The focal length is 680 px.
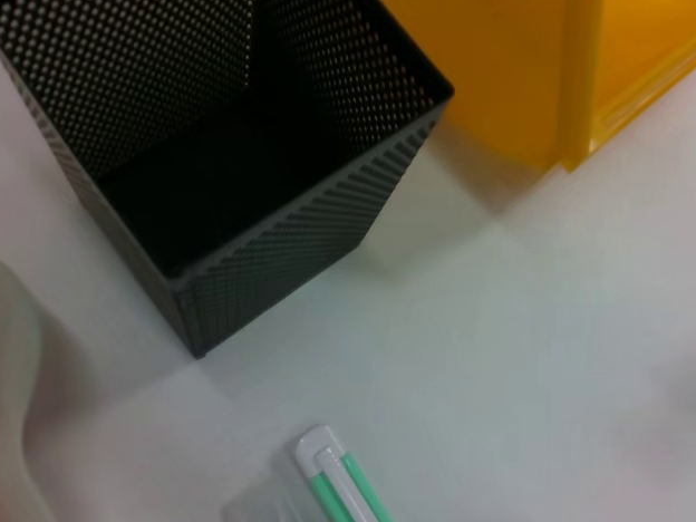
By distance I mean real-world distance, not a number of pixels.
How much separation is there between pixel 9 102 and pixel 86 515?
0.15 metres

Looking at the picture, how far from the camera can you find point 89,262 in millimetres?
232

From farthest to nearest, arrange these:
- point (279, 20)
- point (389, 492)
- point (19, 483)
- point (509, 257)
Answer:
1. point (509, 257)
2. point (389, 492)
3. point (279, 20)
4. point (19, 483)

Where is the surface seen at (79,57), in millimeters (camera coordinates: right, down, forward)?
(-69, -52, 175)

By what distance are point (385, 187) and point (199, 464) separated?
10.9 centimetres

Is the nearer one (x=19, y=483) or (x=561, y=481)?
(x=19, y=483)

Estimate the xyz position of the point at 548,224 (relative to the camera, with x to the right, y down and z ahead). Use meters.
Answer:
(0.078, -0.014, 0.266)

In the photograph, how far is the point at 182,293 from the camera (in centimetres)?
13.9

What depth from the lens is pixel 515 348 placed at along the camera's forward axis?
0.25 m

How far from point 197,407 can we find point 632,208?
18.4 centimetres

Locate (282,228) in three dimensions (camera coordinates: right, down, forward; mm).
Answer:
(-14, -7, 147)

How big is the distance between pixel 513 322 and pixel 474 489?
61 millimetres

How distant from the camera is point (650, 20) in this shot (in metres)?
0.30

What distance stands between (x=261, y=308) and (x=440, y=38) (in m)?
0.11

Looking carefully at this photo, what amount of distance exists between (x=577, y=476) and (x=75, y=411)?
16.9 cm

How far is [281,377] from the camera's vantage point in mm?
231

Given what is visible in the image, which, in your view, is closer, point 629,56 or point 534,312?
point 534,312

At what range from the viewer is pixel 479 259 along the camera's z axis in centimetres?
25.6

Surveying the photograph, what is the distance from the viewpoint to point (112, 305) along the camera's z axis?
0.752 feet

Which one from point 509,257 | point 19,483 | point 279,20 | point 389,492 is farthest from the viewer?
point 509,257

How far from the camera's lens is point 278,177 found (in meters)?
0.25

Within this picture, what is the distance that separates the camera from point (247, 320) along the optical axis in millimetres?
227

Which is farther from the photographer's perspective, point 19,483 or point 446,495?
point 446,495
